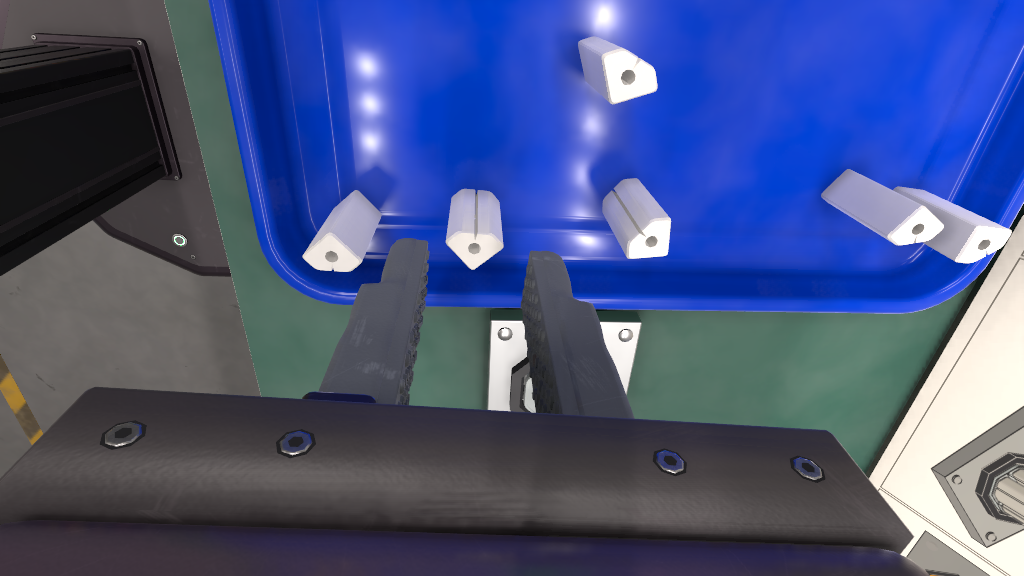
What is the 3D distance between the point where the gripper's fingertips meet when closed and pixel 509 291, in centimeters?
5.4

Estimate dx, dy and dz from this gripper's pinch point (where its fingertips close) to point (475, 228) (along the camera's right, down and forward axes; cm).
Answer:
(-0.2, -1.6, 2.1)

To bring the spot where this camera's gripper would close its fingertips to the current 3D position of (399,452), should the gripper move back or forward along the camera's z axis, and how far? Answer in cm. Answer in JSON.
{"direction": "back", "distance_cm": 9.5}

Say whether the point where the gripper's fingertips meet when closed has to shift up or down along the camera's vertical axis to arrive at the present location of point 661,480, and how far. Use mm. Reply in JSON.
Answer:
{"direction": "down", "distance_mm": 30}

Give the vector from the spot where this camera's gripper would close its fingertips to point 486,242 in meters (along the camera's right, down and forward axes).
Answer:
(0.002, -0.011, 0.012)

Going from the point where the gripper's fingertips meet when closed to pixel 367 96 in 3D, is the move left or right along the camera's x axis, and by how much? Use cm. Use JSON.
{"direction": "left", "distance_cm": 4.2}

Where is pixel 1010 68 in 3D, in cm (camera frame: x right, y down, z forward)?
(18.9, -8.3, 19.8)

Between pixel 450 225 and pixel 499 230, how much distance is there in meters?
0.02

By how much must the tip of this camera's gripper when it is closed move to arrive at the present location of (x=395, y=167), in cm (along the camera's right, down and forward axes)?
(-3.5, -4.3, 4.1)

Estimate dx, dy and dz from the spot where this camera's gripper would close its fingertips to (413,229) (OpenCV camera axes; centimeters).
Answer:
(-3.0, -2.0, 5.6)

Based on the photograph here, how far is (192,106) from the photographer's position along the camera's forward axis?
19.3cm

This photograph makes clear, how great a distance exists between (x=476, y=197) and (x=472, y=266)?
4.1 centimetres

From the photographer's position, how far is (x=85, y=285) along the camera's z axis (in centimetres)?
110.5

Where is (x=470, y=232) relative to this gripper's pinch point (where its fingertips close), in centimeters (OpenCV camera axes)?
(-0.3, -1.4, 1.1)

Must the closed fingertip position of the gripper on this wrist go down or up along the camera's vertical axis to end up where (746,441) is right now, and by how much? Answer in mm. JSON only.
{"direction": "down", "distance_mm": 28}

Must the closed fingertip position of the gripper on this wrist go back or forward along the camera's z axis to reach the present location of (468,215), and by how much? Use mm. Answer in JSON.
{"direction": "forward", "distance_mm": 23}

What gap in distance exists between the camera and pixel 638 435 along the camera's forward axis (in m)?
0.08

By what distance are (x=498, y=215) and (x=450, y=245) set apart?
30 millimetres

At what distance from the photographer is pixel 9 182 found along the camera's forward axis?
1.566 feet

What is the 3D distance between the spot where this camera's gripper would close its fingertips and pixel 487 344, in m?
0.10
